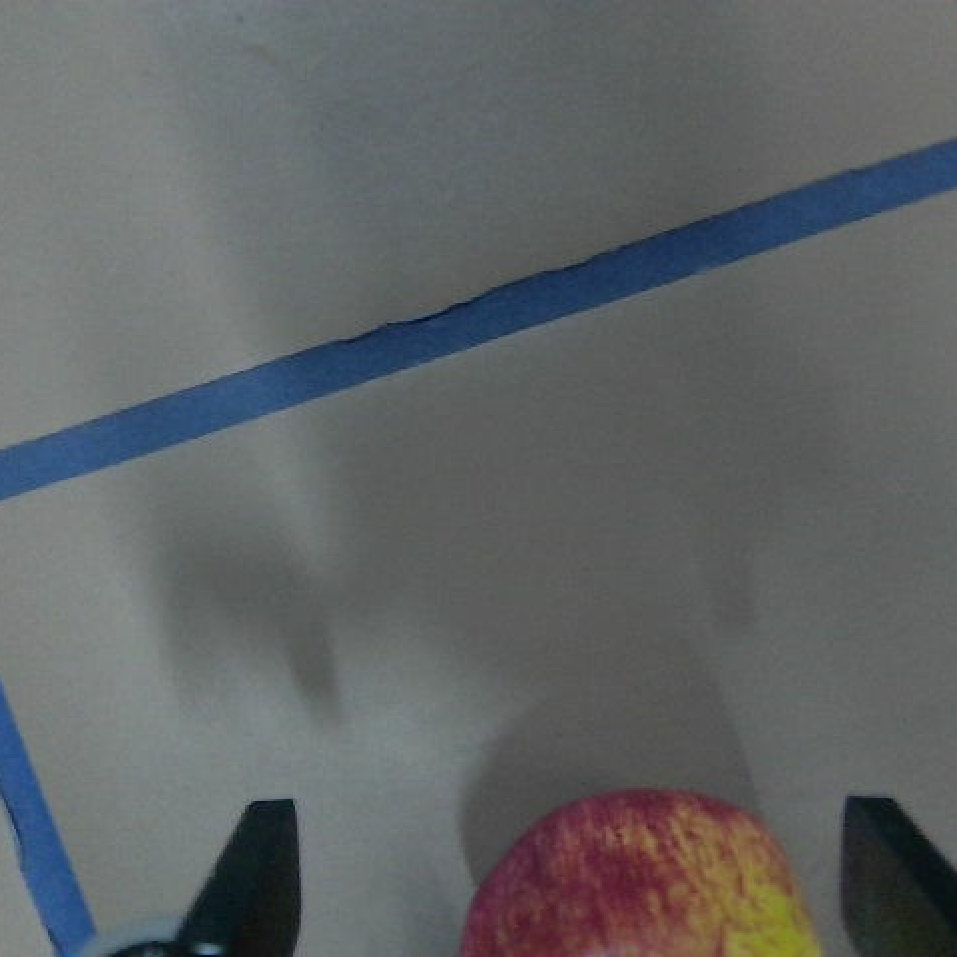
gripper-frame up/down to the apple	down: 4 mm
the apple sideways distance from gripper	right: 11 mm
